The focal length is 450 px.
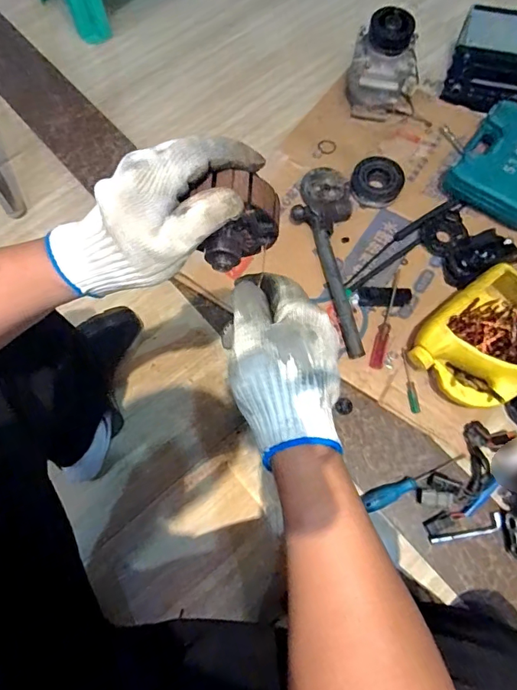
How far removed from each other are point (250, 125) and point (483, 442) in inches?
33.32

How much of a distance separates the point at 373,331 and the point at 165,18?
1.033 meters

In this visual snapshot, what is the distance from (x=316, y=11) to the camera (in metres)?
1.245

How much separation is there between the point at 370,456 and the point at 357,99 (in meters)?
0.788

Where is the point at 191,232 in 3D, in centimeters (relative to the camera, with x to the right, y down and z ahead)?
(-4.3, -7.3, 29.3)

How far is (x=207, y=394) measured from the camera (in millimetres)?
816

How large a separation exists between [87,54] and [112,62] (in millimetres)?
78

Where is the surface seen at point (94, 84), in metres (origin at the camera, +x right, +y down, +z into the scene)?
(-0.414, -0.659, 1.135)

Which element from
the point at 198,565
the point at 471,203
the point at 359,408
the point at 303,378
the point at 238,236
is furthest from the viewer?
the point at 471,203

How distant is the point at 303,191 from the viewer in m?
0.941

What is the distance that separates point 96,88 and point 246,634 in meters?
1.232

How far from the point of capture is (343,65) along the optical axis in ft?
3.720

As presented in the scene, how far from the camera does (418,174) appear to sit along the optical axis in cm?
97.3

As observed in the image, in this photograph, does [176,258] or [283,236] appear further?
[283,236]

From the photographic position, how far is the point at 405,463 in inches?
30.25

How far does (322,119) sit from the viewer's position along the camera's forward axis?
1.041m

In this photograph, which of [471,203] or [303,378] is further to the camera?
[471,203]

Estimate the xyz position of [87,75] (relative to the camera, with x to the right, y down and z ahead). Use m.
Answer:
(-0.433, -0.685, 1.139)

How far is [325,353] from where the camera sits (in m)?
0.300

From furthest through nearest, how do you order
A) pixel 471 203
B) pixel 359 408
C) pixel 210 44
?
pixel 210 44, pixel 471 203, pixel 359 408

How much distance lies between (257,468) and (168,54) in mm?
1058

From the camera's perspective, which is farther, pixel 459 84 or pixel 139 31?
pixel 139 31

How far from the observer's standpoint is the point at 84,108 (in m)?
1.077
